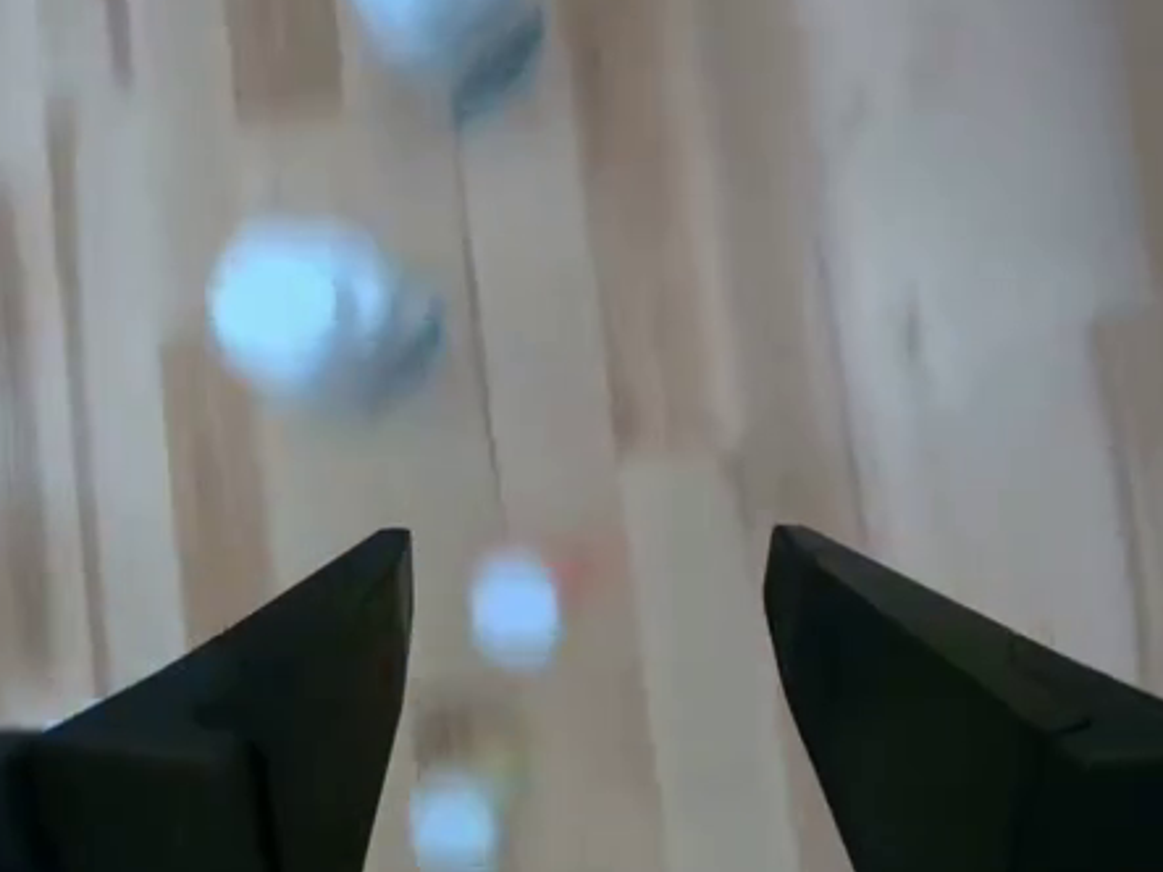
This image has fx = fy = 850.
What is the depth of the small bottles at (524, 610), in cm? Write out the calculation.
Physical size ≈ 2.6 cm
Edges: (471, 610), (560, 610)
Size in pixels = 560 - 471 = 89 px
Depth = focal length × physical size / size in pixels = 850 × 2.6 / 89 = 24.8 cm
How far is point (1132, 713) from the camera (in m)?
0.061
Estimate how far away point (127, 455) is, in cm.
34.6
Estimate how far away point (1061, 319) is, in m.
0.273
